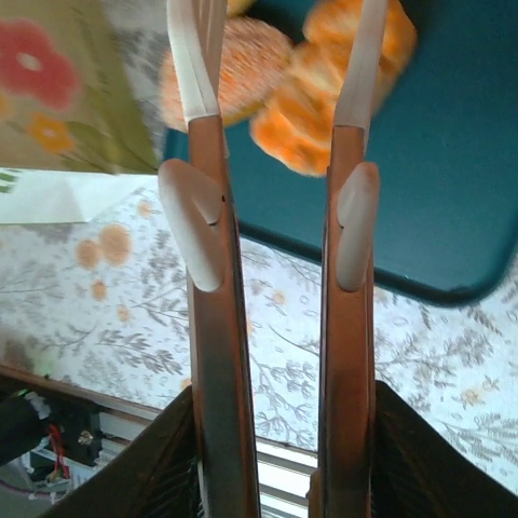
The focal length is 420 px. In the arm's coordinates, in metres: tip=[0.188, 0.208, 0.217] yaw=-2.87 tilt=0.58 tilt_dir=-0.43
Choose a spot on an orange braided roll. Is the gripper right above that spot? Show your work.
Orange braided roll: at (302, 119)
Going straight down, the gripper lands at: (285, 403)
Gap right in the image ~ -0.061 m (as if seen from straight overhead; perspective puts the point's pixel right of the landing spot)
Gap up in the image ~ 0.100 m
Image right, in the arm's axes = (cos(yaw), sin(yaw)) = (cos(-2.87), sin(-2.87)) = (-0.963, -0.268)
Image up, in the arm's axes = (-sin(yaw), cos(yaw)) = (0.268, -0.963)
Move = gap right * image right + gap up * image up = -0.061 * (-0.963, -0.268) + 0.100 * (0.268, -0.963) = (0.086, -0.080) m
Goal = tip + move = (0.188, 0.208) + (0.086, -0.080) = (0.274, 0.128) m
Distance to move = sqrt(0.086**2 + (-0.080)**2) = 0.117 m
Lined up (within 0.02 m)? 0.117 >= 0.02, so no
